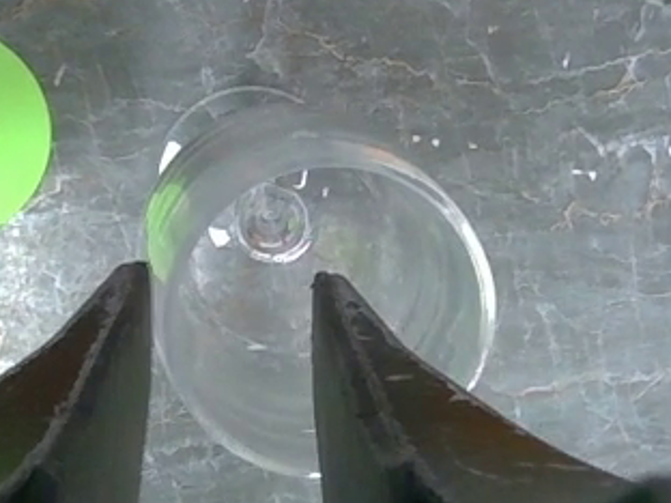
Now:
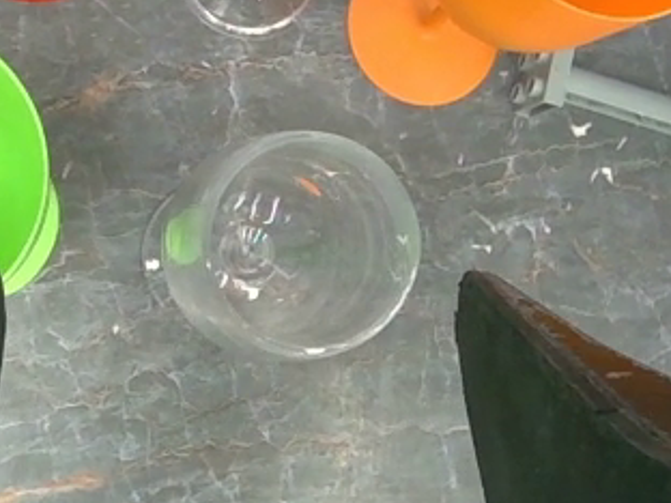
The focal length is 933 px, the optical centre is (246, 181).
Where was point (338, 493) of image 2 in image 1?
hidden
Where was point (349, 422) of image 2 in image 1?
hidden
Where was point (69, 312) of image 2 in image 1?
[66, 249]
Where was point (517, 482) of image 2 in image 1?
on the gripper
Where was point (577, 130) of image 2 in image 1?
out of view
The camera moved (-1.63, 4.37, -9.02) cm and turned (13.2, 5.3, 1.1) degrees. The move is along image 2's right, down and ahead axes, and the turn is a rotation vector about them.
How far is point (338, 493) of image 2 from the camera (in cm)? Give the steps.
Same point in image 1: hidden, so can't triangulate
Estimated depth ≈ 41.3 cm
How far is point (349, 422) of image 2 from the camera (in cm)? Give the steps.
Same point in image 1: hidden, so can't triangulate
Estimated depth ≈ 41.6 cm
